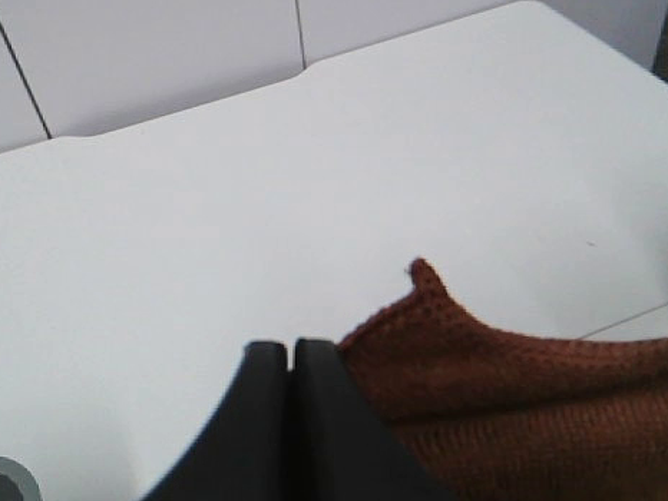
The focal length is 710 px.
### From where this photo was taken, how far away is the surface at (257,198)?
[A] 0.882 metres
[B] 1.874 metres
A

### What's the range from the camera to the surface at (20,317)?
[A] 0.359 metres
[B] 0.777 metres
B

### Checking: how far is the surface at (174,196) from the surface at (257,198)?
[A] 0.018 metres
[B] 0.060 metres
[C] 0.033 metres
[D] 0.110 metres
D

### depth from camera for the surface at (174,196)
[A] 0.895 metres
[B] 0.446 metres
A

### Would you say the surface at (134,324) is behind the surface at (119,198), depth-wise, from the camera's view?
[A] No
[B] Yes
A

### Report the depth value at the surface at (447,20).
[A] 2.310 metres
[B] 9.530 metres
[C] 4.692 metres
[D] 1.137 metres
D

### The surface at (119,198) is how far from the surface at (446,186)?
[A] 0.779 metres
[B] 0.416 metres
B

